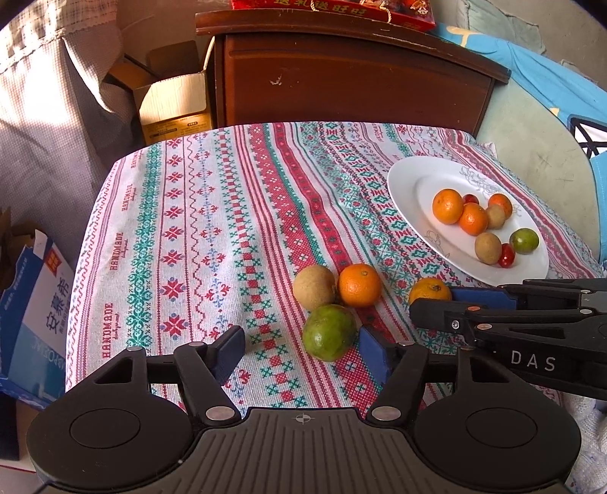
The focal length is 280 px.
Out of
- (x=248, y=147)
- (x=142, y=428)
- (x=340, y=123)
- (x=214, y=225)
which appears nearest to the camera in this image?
(x=142, y=428)

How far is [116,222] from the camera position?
8.40 inches

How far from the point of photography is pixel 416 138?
37.4cm

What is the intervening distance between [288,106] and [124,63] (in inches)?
17.16

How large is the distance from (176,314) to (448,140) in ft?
1.490

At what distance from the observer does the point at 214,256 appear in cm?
20.3

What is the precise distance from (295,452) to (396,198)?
236 millimetres

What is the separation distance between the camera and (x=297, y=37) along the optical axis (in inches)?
10.06

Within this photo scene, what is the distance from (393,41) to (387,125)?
0.128 m

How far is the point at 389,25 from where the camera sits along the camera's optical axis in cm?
24.6

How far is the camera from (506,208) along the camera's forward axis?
0.818 ft

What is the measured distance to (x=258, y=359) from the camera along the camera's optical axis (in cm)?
15.8

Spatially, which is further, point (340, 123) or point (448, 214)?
point (340, 123)

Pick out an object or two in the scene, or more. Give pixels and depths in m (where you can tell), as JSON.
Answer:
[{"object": "dark wooden cabinet", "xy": [353, 76], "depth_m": 0.311}, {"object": "tangerine", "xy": [359, 285], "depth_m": 0.173}, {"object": "blue carton", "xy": [34, 315]}, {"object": "green fruit", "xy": [329, 332], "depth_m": 0.145}, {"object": "brown fruit", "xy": [314, 287], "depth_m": 0.169}]

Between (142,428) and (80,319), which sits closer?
(142,428)

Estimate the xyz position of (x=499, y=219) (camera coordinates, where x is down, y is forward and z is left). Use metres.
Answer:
(-0.044, 0.240, -0.201)

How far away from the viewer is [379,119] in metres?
0.370

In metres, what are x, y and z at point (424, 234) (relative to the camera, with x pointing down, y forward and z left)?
(-0.023, 0.218, -0.099)
